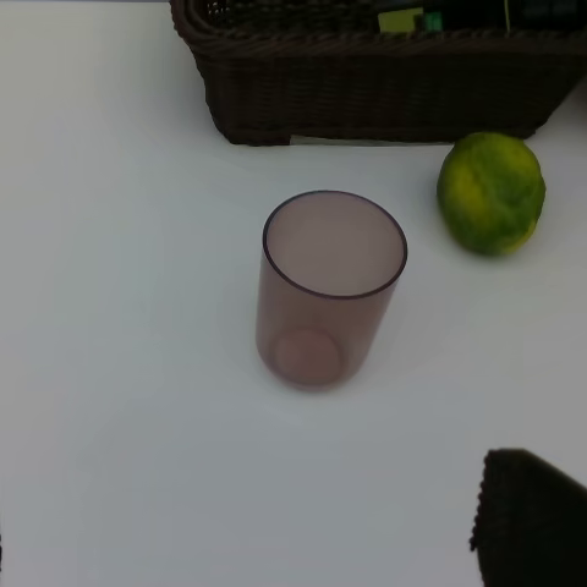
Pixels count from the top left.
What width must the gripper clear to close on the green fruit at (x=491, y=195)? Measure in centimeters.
6.2
